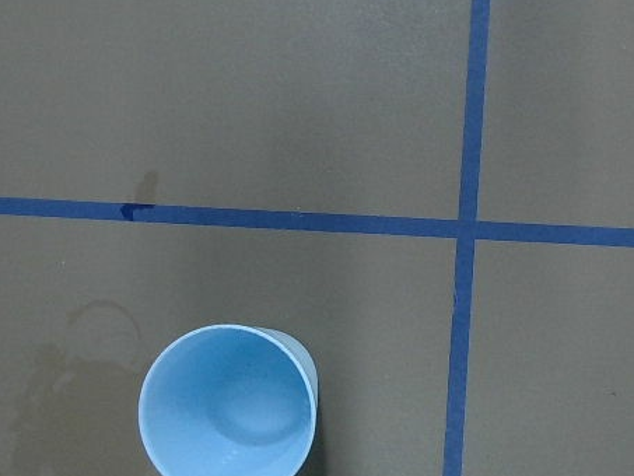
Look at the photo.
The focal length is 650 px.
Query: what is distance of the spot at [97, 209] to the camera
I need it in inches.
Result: 15 inches
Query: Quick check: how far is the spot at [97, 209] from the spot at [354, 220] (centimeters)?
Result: 15 centimeters
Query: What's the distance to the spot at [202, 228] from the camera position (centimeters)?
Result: 37 centimeters
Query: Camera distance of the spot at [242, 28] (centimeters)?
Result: 37 centimeters
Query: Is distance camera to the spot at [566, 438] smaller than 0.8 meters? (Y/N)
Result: Y
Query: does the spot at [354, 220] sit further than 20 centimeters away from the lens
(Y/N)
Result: Y
